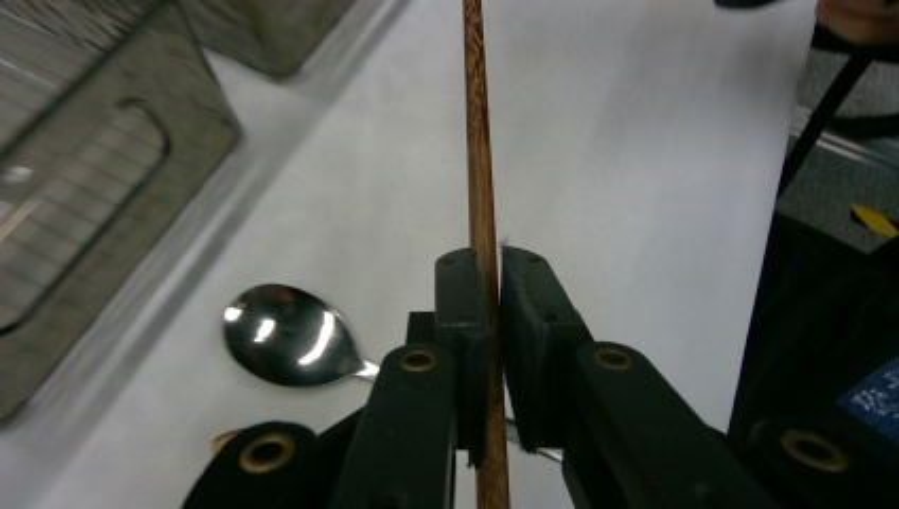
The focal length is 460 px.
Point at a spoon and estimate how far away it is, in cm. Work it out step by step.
Location: (289, 331)
Edge pixels: (223, 336), (350, 336)
Size in the image = 350 - 223 = 127 px
Physical size ≈ 4.6 cm
Depth = focal length · physical size / size in the image = 460 · 4.6 / 127 = 16.7 cm
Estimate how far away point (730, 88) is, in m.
0.247
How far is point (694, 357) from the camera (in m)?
0.192
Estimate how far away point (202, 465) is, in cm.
16.4
